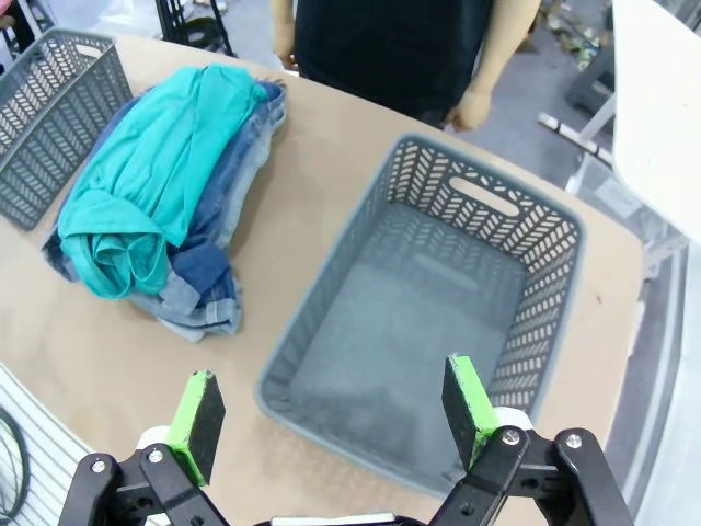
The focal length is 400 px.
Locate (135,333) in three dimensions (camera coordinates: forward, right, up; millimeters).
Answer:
(420, -255, -70)

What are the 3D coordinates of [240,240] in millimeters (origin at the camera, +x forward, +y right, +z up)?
(468, -133, 41)

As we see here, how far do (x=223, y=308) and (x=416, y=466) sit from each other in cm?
26.1

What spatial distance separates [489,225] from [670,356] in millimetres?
1642

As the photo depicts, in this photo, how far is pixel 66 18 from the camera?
1760 millimetres

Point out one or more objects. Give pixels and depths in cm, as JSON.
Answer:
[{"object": "dark blue shorts", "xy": [202, 269], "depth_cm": 36.4}, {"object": "grey basket", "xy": [330, 328], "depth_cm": 43.4}]

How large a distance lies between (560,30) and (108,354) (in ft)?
9.82

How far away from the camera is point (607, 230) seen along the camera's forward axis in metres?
0.51

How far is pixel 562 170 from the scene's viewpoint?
166.4cm

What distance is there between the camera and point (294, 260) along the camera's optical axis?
46.4 cm

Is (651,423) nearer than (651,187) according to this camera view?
No

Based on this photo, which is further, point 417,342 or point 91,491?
point 417,342

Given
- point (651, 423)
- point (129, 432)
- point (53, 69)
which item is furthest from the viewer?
point (651, 423)

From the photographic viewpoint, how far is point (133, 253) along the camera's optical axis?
31.5 cm

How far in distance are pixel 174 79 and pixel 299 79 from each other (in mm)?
226

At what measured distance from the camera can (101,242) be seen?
31.2 centimetres

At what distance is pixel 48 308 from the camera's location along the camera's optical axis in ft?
1.38

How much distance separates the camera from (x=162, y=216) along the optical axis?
338 millimetres
